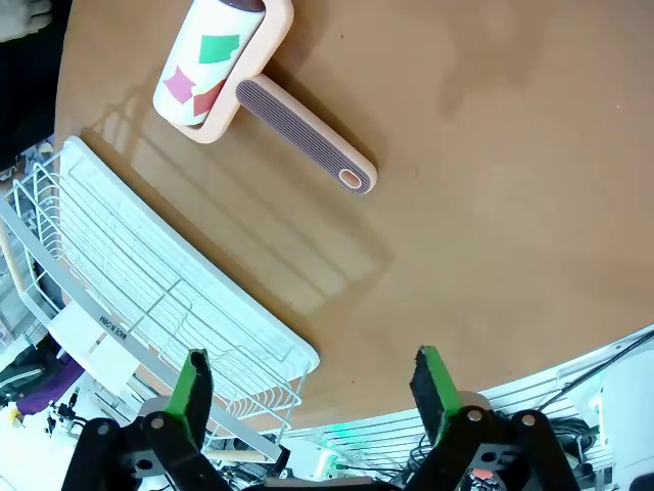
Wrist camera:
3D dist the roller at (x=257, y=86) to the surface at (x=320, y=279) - 200 millimeters
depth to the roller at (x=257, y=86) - 232 millimeters
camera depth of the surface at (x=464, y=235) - 271 millimeters
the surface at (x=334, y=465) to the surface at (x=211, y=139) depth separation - 571 millimeters
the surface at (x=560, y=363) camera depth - 310 millimeters
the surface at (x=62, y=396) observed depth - 3193 millimeters
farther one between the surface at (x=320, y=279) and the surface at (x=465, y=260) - the surface at (x=320, y=279)
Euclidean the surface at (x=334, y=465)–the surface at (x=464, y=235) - 807 millimeters
